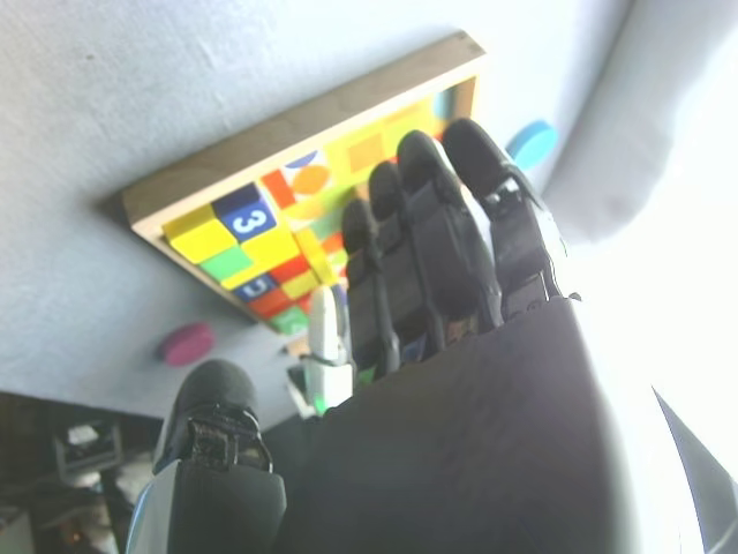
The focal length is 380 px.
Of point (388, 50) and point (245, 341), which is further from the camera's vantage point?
point (245, 341)

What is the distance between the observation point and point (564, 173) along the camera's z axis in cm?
50.3

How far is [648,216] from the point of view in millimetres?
415

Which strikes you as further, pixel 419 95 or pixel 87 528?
pixel 87 528

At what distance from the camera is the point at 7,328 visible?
258 mm

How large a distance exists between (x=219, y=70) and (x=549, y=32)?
0.819 feet

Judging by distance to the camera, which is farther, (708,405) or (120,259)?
(708,405)

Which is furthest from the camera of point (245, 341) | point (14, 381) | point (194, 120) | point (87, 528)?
point (87, 528)

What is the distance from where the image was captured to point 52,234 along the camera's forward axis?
219 mm

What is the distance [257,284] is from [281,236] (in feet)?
0.18

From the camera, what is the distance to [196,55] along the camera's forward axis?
0.18 meters

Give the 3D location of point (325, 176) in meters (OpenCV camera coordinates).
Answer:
(-0.051, -0.088, 0.281)

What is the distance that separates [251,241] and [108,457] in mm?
1497

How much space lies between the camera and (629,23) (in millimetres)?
320

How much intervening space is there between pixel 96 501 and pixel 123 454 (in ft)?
4.89

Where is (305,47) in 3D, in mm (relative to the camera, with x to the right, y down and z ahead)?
(-49, -135, 207)

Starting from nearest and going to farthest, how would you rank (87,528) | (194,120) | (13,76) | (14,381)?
(13,76)
(194,120)
(14,381)
(87,528)

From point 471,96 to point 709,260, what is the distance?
314 mm

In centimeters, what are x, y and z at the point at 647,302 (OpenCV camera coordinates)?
(33.3, 1.1, 49.9)

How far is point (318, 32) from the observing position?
8.05 inches

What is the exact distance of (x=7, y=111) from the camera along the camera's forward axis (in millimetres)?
160

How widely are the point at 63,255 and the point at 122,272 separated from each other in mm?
39

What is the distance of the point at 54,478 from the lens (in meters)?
1.23
